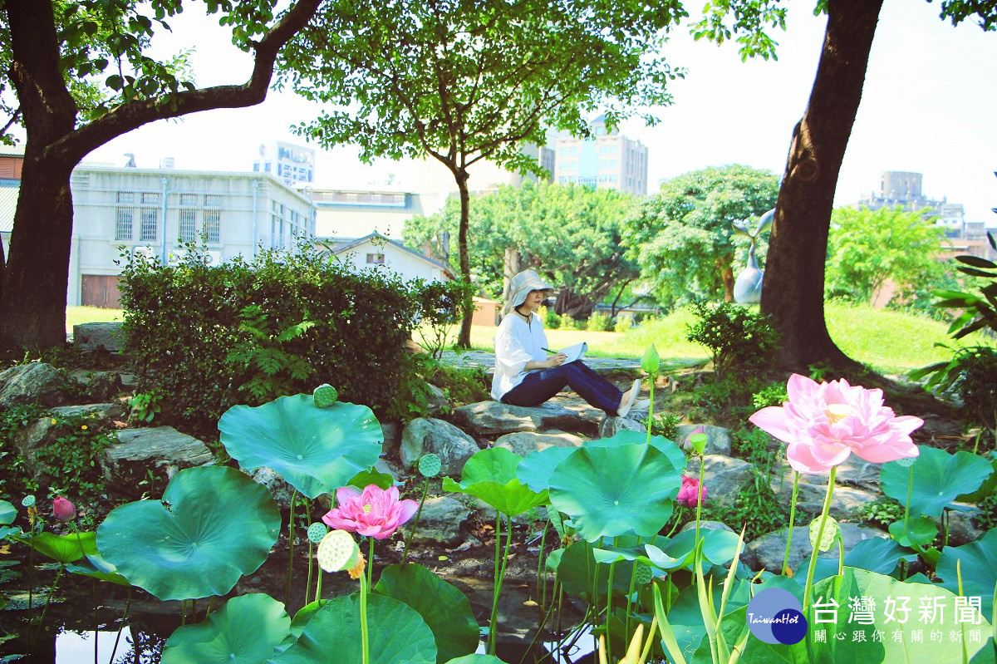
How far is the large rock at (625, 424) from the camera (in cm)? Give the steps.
Endpoints: (598, 429), (645, 426)
True span: about 32.0 cm
Span in pixels = sqrt((645 - 598)^2 + (429 - 426)^2) = 47 px
Focal length: about 740 px
Distance from the camera = focal length * true span / span in pixels = 740 * 32.0 / 47 = 503.8 cm
